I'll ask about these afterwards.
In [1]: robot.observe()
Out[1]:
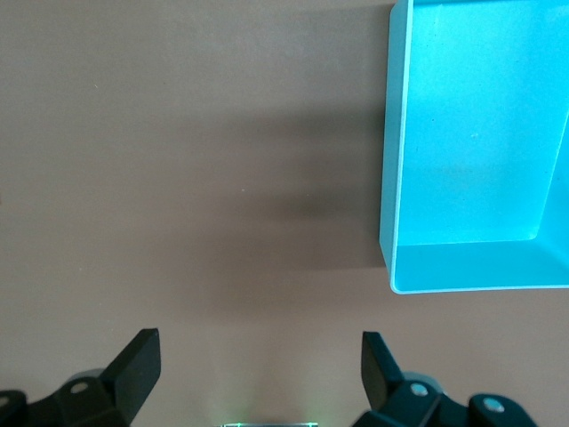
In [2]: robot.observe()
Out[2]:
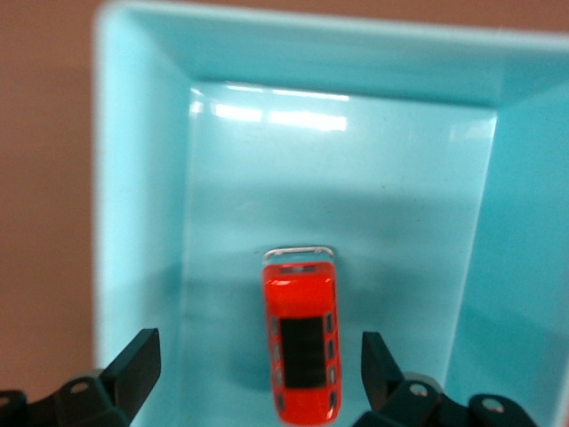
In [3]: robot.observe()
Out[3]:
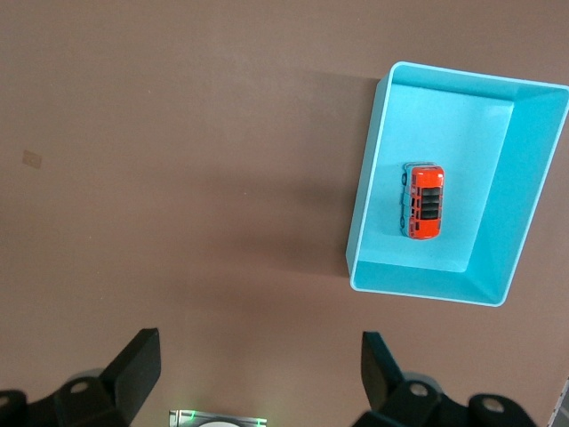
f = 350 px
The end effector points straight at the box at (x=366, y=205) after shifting 13 cm to the right and 4 cm up.
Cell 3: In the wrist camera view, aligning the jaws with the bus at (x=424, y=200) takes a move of 23 cm to the right and 4 cm up.
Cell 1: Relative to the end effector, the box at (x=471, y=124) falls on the right.
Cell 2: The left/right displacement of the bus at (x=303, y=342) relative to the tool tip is 2 cm to the right.
